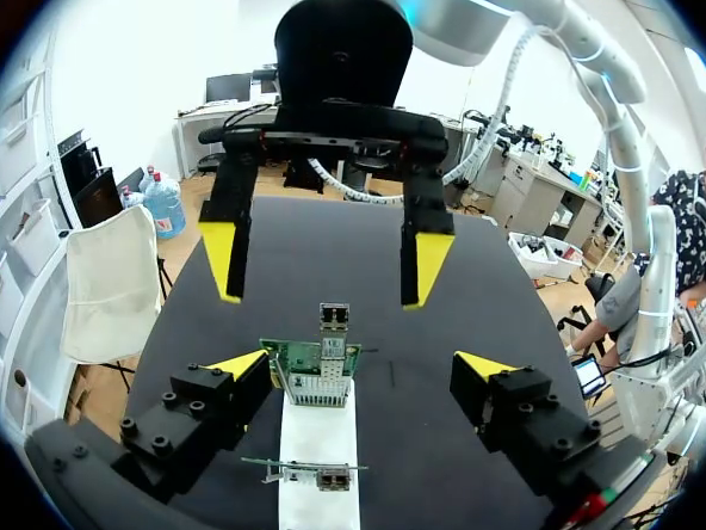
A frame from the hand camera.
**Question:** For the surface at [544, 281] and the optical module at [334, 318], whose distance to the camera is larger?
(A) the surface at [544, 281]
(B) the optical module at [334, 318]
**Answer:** (A)

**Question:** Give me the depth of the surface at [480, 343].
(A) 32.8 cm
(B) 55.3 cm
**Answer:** (A)

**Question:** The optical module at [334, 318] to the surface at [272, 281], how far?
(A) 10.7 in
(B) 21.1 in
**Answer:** (A)

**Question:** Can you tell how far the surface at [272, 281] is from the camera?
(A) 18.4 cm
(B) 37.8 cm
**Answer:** (B)

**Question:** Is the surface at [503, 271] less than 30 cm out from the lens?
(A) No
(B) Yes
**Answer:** (A)

